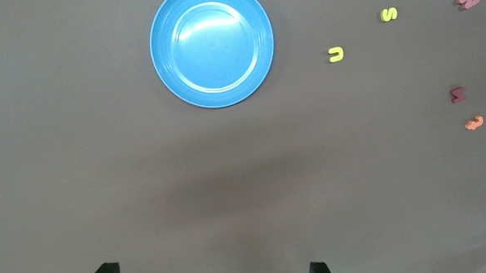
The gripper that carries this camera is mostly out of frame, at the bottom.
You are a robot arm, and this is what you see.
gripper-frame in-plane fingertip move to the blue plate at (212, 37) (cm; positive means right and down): -2.9, -21.1
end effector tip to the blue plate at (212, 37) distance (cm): 43.6
